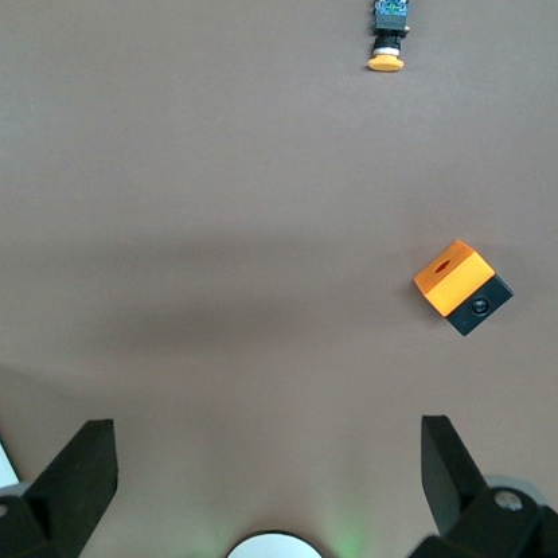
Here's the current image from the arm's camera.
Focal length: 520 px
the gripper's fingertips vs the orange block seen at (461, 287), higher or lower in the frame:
lower
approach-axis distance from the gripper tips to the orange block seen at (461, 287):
38.3 cm
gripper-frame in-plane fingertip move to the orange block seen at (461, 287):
18.2 cm to the right / 3.8 cm down
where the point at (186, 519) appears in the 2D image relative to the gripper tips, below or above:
below
